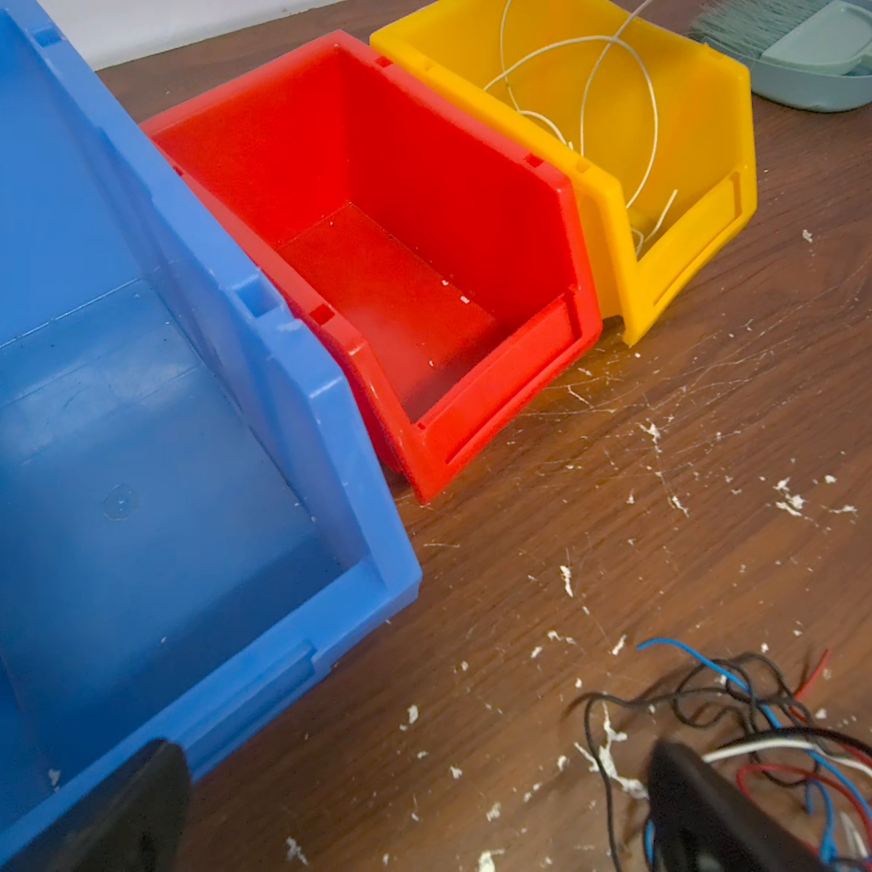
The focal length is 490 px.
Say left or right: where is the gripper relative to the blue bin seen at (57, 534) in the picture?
right
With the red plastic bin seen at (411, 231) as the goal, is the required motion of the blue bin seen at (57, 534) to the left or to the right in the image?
right
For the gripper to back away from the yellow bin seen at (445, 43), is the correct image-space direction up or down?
down
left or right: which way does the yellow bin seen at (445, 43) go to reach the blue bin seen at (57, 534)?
left
